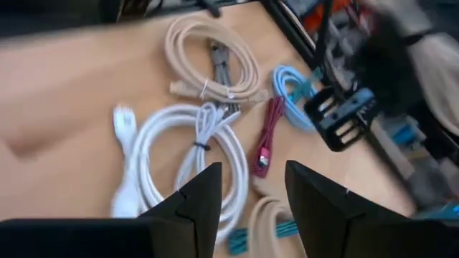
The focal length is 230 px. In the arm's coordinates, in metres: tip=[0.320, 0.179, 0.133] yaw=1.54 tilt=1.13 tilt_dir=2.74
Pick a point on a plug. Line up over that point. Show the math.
Plug: at (125, 125)
Spot straight below the gripper: (145, 228)
Error right in the image ≈ -0.044 m
Error up in the image ≈ 0.081 m
Image right, in the arm's axes = (cos(yaw), sin(yaw)) = (cos(1.54), sin(1.54)) = (0.031, 1.000)
Image up, in the arm's axes = (-sin(yaw), cos(yaw)) = (-1.000, 0.031)
Move = error right · image right + error up · image up = -0.044 · (0.031, 1.000) + 0.081 · (-1.000, 0.031) = (-0.082, -0.041) m
Goal = tip + move = (0.320, 0.179) + (-0.082, -0.041) = (0.238, 0.138) m
Distance to move = √((-0.082)² + (-0.041)²) = 0.092 m
Lined up already (within 0.02 m)? 0.092 ≥ 0.02, so no
